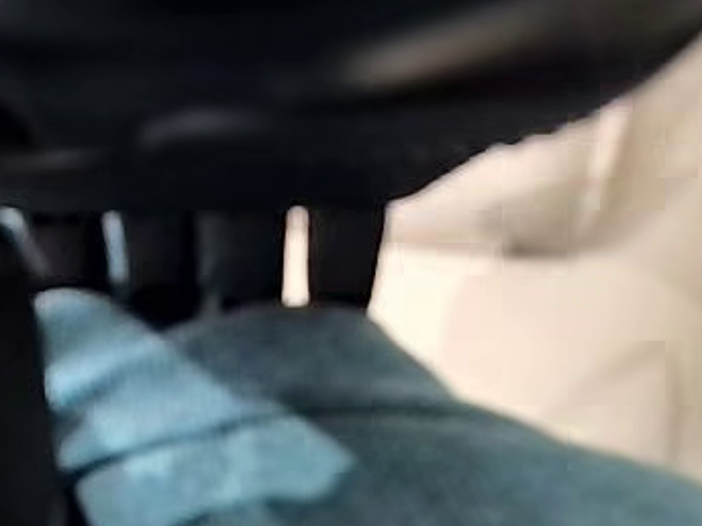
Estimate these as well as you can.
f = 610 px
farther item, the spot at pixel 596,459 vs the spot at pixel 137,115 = the spot at pixel 596,459
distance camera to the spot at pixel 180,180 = 3.1 in
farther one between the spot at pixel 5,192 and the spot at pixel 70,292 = the spot at pixel 70,292
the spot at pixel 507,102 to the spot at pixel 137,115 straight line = 1.5 in
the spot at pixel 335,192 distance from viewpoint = 3.7 in
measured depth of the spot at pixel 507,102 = 2.8 in
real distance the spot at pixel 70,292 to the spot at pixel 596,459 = 4.2 in
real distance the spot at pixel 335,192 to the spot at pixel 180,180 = 1.0 in
